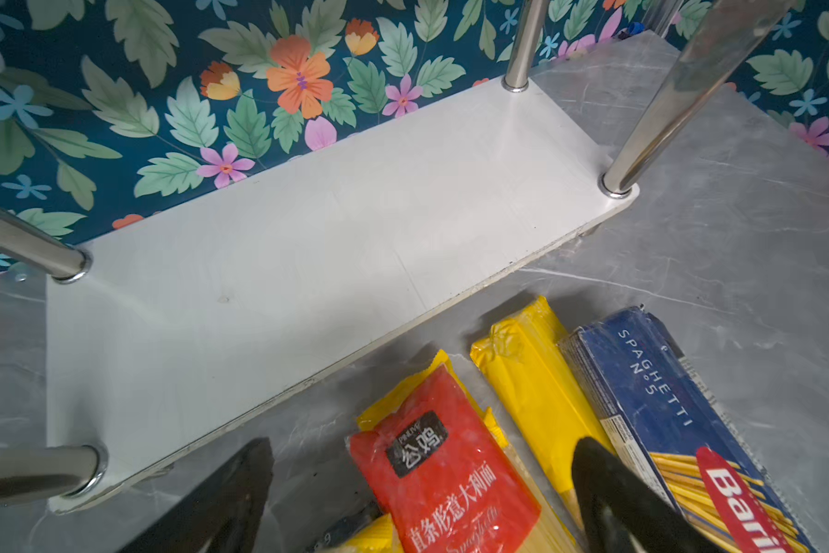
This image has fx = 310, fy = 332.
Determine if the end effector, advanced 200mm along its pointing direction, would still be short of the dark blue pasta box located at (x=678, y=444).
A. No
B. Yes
A
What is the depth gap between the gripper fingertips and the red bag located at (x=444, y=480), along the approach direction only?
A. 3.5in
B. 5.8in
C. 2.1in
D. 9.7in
C
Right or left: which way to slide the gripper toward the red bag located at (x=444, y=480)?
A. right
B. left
A
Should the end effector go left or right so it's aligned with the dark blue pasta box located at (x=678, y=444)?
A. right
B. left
A
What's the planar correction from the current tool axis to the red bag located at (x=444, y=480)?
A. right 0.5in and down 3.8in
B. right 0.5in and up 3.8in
A
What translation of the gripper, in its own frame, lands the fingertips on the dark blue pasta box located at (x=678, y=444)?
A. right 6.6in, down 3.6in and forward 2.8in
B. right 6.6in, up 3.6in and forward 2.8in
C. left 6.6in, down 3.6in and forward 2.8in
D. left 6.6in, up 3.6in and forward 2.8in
A
